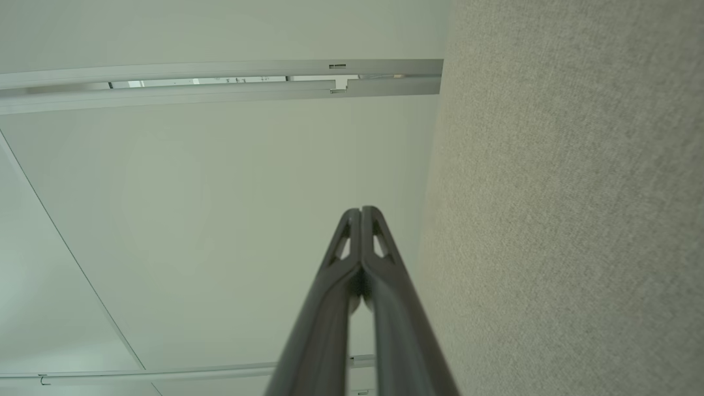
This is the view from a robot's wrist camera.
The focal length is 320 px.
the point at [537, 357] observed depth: 21.1 cm
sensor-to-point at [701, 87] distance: 10.7 cm
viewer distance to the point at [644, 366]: 13.7 cm
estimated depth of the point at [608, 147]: 14.7 cm
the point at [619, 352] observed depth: 14.9 cm
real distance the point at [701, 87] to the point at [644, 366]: 11.8 cm
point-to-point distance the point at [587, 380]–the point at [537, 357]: 4.1 cm
